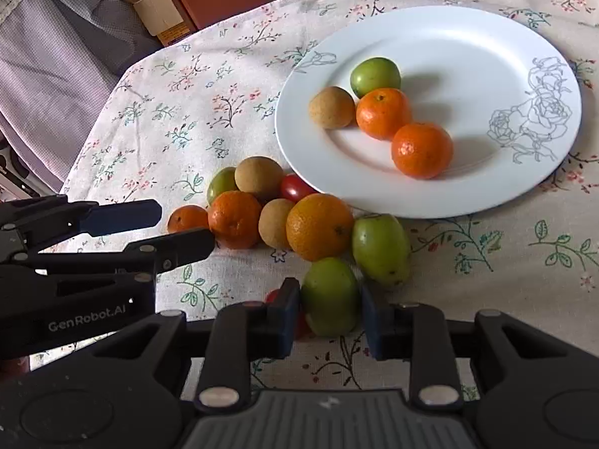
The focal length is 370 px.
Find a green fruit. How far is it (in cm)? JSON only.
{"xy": [332, 297], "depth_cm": 13.3}
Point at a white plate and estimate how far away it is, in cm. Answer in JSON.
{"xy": [463, 27], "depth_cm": 25.7}
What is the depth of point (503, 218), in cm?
17.2
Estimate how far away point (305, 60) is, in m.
0.28
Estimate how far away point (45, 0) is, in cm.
38.7
